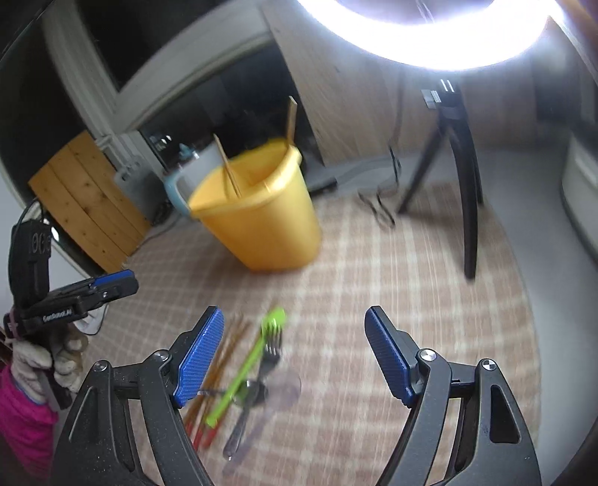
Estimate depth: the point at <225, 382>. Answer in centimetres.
24.1 cm
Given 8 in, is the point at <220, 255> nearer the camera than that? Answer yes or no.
no
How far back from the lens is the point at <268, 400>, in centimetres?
21.0 cm
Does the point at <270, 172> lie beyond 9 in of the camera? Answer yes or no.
yes
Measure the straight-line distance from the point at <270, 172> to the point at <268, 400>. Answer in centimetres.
28.9 cm
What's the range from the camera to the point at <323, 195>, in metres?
0.412 m
